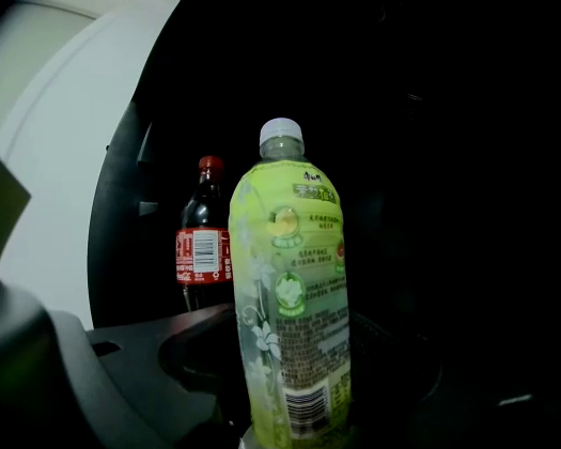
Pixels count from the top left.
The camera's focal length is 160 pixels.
Prompt: At what distance from the camera does the cola bottle at (x=204, y=237) appear?
1) 4.7 centimetres 2) 7.8 centimetres 3) 21.2 centimetres 4) 12.9 centimetres
Response: 4

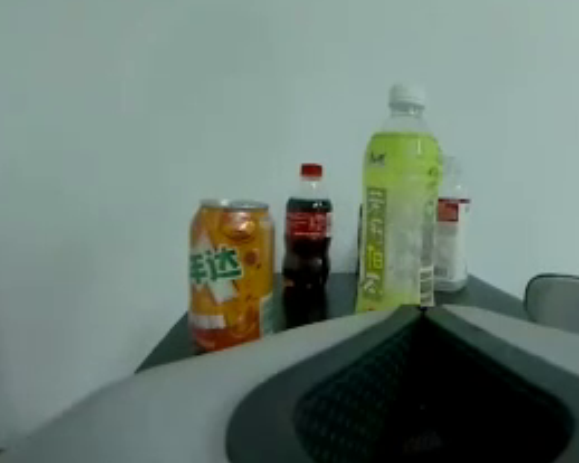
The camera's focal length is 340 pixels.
Prompt: At what distance from the camera does the orange can at (x=231, y=273) appear?
1) 40.9 centimetres 2) 25.7 centimetres
Response: 2

